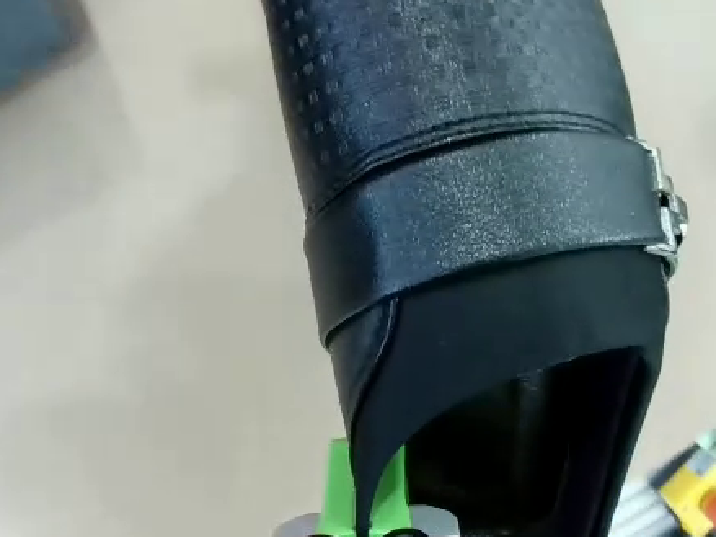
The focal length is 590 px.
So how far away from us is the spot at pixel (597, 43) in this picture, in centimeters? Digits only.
10.1
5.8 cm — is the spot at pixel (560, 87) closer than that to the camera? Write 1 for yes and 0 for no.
0
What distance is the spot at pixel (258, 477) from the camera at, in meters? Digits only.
0.343
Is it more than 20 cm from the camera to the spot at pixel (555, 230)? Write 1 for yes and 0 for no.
0
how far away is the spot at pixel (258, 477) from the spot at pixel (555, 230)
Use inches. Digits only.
11.8
